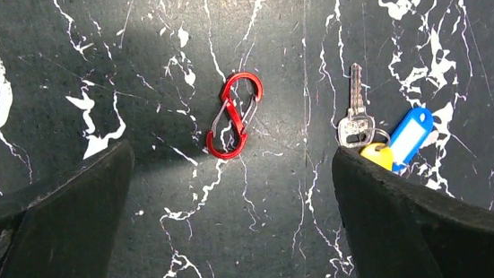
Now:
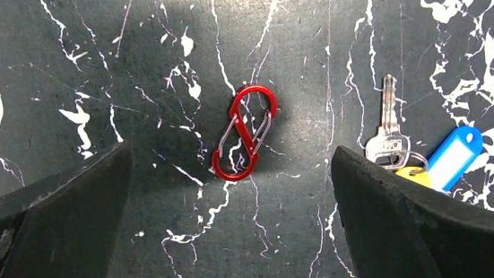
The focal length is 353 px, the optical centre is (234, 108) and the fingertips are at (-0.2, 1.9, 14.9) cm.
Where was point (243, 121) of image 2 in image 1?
[233, 105]
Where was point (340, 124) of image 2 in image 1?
[315, 106]
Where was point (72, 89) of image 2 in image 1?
[78, 77]
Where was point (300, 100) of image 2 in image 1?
[281, 86]
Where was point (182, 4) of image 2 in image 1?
[179, 1]
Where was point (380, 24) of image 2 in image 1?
[346, 20]
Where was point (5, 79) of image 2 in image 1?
[16, 68]
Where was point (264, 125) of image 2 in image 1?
[251, 108]
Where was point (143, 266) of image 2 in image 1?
[142, 244]
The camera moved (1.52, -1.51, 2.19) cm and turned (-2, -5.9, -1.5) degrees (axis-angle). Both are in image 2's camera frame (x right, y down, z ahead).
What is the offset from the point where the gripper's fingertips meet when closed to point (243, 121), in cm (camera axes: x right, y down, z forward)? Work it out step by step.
In image 1: (233, 105)
Lens distortion: small
Corrected for the turn = (233, 105) rotated by (2, 5.9, 1.5) degrees = (270, 93)
Shift in y = 93 - 121 = -28 px
Pixels from centre = 93 - 108 = -15 px
Depth = (focal length * move down - pixels from centre * move ahead) / shift = (353 * (-1.51) - (-15) * 2.19) / (-28) = (-533.03 - (-32.85)) / (-28) = -500.18 / (-28) = 17.9 cm
Right of the camera = (x - centre x) * depth / focal length = (243 - 234) * 17.9 / 353 = 0.5 cm
Down from the camera = (y - centre y) * depth / focal length = (121 - 108) * 17.9 / 353 = 0.7 cm
Offset = (right, down, depth) - fingertips = (0.5, 0.7, 17.9) - (-0.2, 1.9, 14.9) = (0.7, -1.2, 3.0) cm
Between the fingers? no
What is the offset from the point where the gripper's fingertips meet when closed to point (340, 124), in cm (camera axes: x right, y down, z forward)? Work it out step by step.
In image 1: (315, 106)
Lens distortion: small
Corrected for the turn = (315, 106) rotated by (2, 5.9, 1.5) degrees = (355, 96)
Shift in y = 96 - 124 = -28 px
Pixels from centre = 96 - 108 = -12 px
Depth = (focal length * move down - pixels from centre * move ahead) / shift = (353 * (-1.51) - (-12) * 2.19) / (-28) = (-533.03 - (-26.28)) / (-28) = -506.75 / (-28) = 18.1 cm
Right of the camera = (x - centre x) * depth / focal length = (340 - 234) * 18.1 / 353 = 5.4 cm
Down from the camera = (y - centre y) * depth / focal length = (124 - 108) * 18.1 / 353 = 0.8 cm
Offset = (right, down, depth) - fingertips = (5.4, 0.8, 18.1) - (-0.2, 1.9, 14.9) = (5.6, -1.1, 3.2) cm
Between the fingers? no
